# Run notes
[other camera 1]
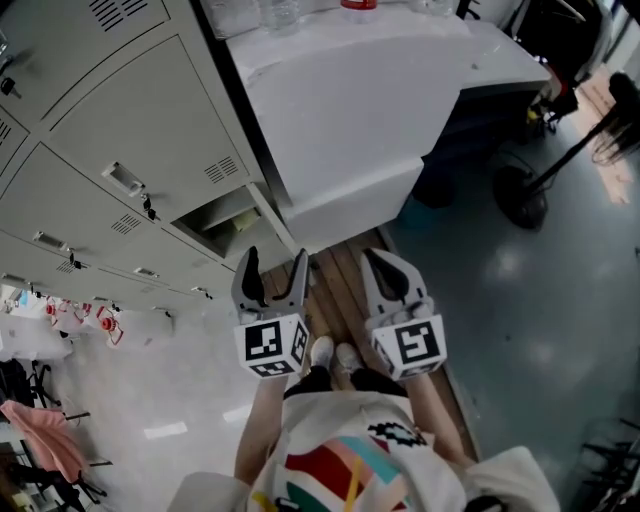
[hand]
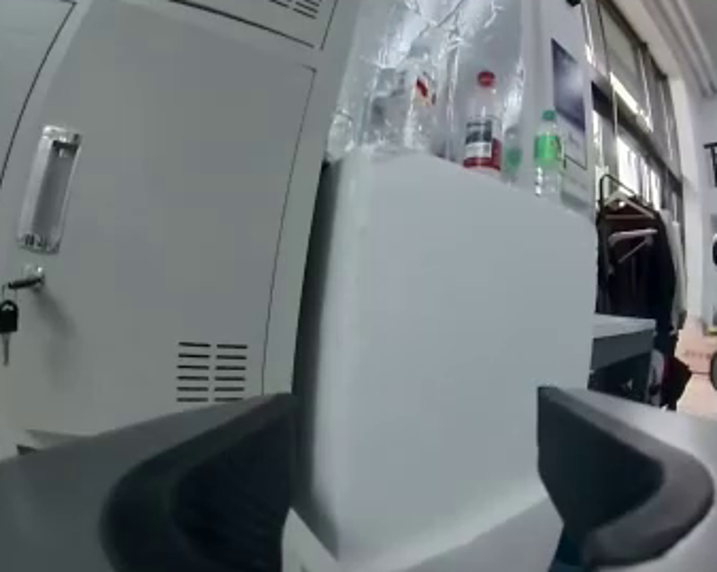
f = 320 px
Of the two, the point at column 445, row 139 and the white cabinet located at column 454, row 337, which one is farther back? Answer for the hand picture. the point at column 445, row 139
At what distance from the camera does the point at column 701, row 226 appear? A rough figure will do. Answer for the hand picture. about 290 cm
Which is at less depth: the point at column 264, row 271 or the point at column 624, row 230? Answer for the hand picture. the point at column 264, row 271
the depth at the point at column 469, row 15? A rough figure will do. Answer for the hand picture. about 51 cm
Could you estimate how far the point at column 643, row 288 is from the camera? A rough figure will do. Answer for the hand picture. about 126 cm
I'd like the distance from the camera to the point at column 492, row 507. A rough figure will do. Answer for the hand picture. about 42 cm
